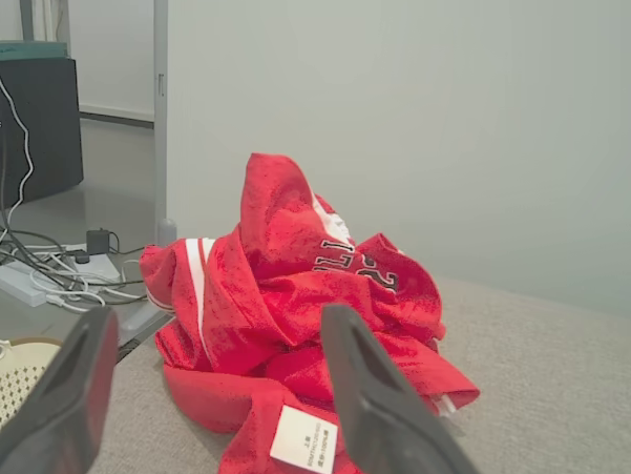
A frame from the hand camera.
> What distance is the spot at (518, 191) from the camera at (cm)?
about 79.8 cm
> From the camera's point of view, is the garment seen at (285, 334) more than 60 cm away? Write 1 for yes and 0 for no.
0
> The spot at (472, 147) further away than the spot at (77, 269)? Write 1 for yes and 0 for no.
0
> So which is further, the spot at (260, 171) or the spot at (205, 209)?
the spot at (205, 209)
> So how far away from us is the spot at (123, 15) in this picture (cm)?
about 314.5 cm
> How far is the spot at (77, 269) located from the garment seen at (285, 334) (cm)?
about 109.1 cm
> 60 cm — is the spot at (30, 312) closer than that to the camera? Write 1 for yes and 0 for no.
0
